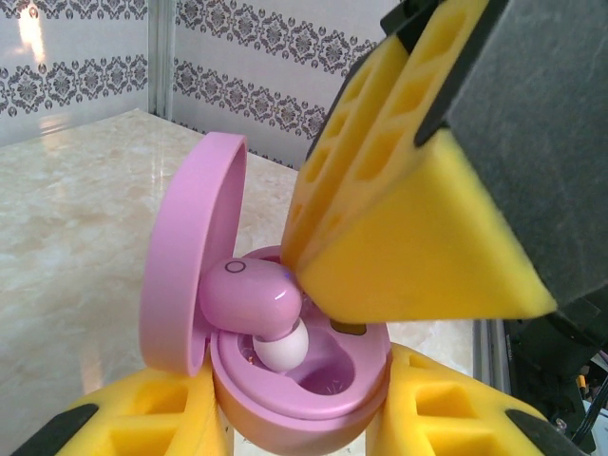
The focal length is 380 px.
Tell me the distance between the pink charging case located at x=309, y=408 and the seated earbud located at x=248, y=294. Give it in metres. 0.025 metres
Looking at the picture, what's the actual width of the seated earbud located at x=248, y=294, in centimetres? 1.6 centimetres
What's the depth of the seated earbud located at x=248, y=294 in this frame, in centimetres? 7.6 centimetres
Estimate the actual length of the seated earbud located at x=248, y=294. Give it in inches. 1.1 inches
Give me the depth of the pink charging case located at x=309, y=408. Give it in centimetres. 7.1 centimetres
